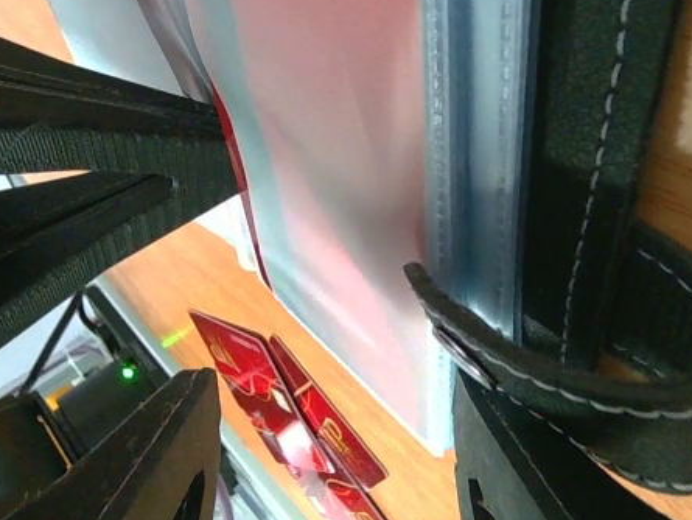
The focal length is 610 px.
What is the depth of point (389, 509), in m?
0.188
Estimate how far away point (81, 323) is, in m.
0.512
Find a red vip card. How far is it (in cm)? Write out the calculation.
Pixel: (325, 421)
Endpoints: (270, 353), (376, 484)
Apparent span = √((376 - 270)² + (484 - 353)²) = 169 px
True span ≈ 5.1 cm
Distance = focal length · true span / apparent span = 610 · 5.1 / 169 = 18.4 cm
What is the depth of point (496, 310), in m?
0.076
